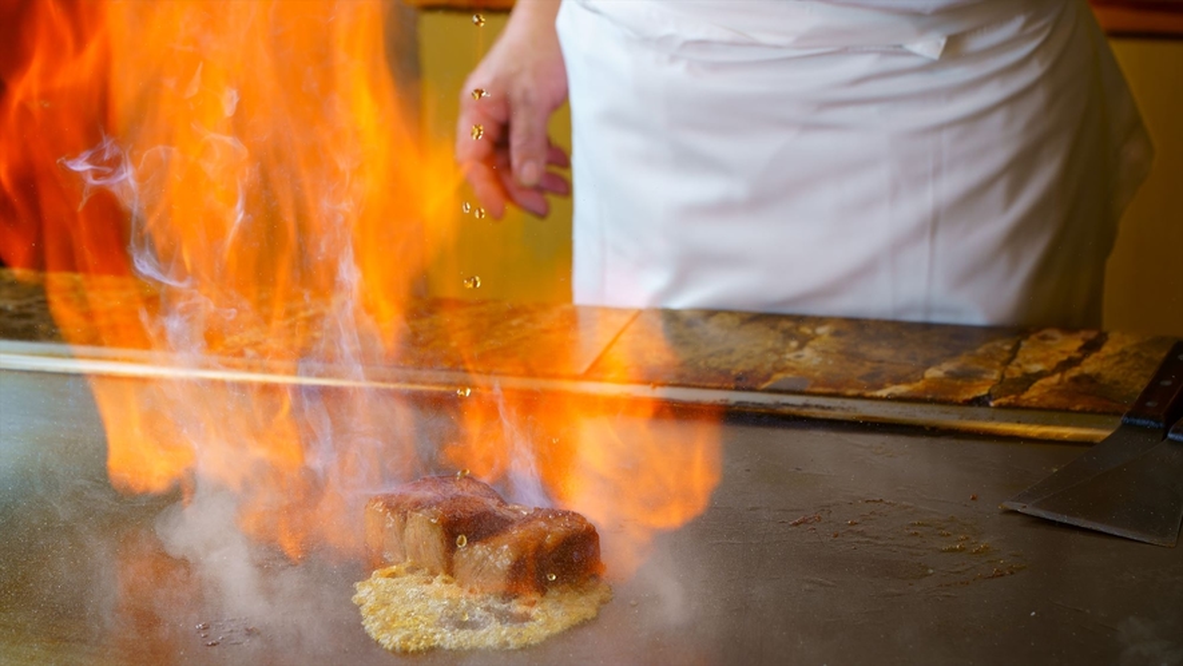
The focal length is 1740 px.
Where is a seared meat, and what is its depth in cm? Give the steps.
Location: (480, 538)
Edges: (365, 516), (598, 559)
Size in the image = √((598 − 365)² + (559 − 516)²) = 237 px
True size ≈ 12.0 cm
Distance = focal length × true size / size in the image = 1740 × 12.0 / 237 = 88.1 cm
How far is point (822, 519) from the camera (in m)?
0.93
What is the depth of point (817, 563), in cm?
87.5
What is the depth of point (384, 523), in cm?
89.8
